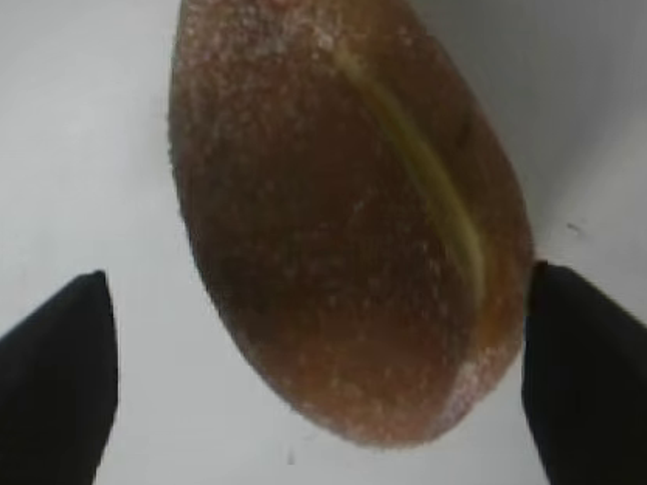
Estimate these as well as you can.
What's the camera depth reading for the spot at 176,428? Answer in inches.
Its depth is about 9.1 in.
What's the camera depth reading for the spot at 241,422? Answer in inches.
Its depth is about 9.1 in.
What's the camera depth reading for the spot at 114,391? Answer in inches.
Its depth is about 4.7 in.
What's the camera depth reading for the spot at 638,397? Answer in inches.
Its depth is about 3.4 in.
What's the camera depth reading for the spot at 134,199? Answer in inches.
Its depth is about 8.1 in.
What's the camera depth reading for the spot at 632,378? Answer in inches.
Its depth is about 3.5 in.
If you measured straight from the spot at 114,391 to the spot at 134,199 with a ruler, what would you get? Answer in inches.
It comes to 3.8 in.
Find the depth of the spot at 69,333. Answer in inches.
Looks like 4.0 in.
